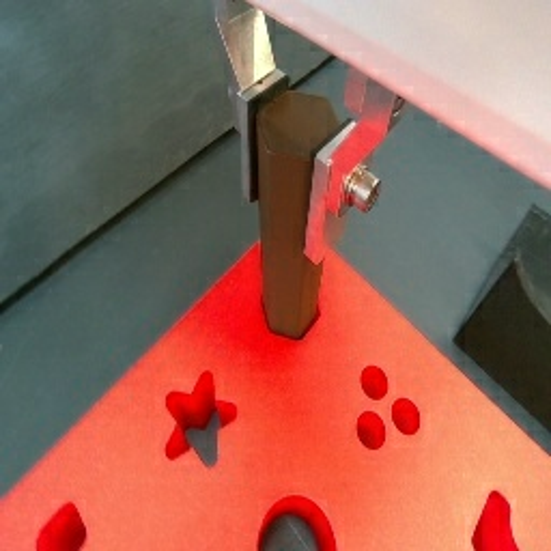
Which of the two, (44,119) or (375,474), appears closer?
(375,474)

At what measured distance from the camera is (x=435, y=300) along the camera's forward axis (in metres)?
0.264

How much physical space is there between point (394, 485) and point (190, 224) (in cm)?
21.5

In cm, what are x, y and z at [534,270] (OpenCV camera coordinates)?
(21.0, -0.5, 26.3)

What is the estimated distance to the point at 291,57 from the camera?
0.369 metres

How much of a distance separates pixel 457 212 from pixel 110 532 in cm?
31.8

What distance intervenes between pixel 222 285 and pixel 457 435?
0.465 ft

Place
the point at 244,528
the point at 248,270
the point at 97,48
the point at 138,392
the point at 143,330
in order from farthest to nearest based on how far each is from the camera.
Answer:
the point at 97,48 → the point at 143,330 → the point at 248,270 → the point at 138,392 → the point at 244,528

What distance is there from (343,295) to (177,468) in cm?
11.6

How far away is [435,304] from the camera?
0.262 metres

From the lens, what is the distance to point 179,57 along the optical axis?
0.308m

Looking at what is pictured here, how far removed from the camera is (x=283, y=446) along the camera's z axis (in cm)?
16.6

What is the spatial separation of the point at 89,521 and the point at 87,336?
118 mm

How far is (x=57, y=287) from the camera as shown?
0.262 m

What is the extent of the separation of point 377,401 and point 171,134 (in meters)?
0.248

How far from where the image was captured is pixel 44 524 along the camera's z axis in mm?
150

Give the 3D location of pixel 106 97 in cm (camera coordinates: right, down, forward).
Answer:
(-13.5, -11.2, 27.7)

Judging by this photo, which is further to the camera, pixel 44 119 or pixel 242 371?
pixel 44 119

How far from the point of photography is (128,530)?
14.9 centimetres

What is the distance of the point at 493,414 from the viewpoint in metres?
0.175

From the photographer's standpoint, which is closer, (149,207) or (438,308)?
(438,308)

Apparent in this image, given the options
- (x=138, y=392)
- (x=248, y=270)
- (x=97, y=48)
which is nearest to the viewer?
(x=138, y=392)

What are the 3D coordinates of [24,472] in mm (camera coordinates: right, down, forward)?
(-149, 89, 204)
